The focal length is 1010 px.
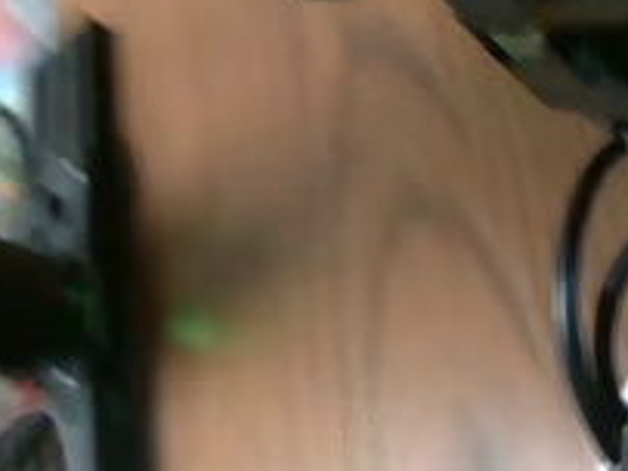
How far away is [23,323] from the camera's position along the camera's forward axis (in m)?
0.460

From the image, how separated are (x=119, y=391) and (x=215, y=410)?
0.059 m

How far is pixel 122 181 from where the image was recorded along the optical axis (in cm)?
55.5

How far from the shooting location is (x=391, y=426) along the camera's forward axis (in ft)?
1.245

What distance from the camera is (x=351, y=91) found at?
17.96 inches

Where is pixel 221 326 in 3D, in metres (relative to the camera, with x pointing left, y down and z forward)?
(0.042, 0.040, 0.462)

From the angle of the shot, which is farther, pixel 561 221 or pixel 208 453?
pixel 208 453

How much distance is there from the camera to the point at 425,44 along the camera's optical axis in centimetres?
43.3

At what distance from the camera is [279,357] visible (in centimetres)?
43.0

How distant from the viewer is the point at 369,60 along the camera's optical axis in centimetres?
45.4

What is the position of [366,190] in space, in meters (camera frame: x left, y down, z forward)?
(-0.022, -0.020, 0.428)

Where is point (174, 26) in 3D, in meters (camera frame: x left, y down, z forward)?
(0.081, -0.122, 0.576)

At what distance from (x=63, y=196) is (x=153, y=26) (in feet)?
0.407

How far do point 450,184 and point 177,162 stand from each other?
0.182m

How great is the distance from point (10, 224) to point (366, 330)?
0.827ft

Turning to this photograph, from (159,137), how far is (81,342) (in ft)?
0.413

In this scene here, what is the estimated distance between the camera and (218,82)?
52.7 cm

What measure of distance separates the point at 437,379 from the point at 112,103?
30.2 cm

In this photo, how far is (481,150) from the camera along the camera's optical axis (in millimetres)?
393

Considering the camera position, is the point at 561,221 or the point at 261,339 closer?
the point at 561,221
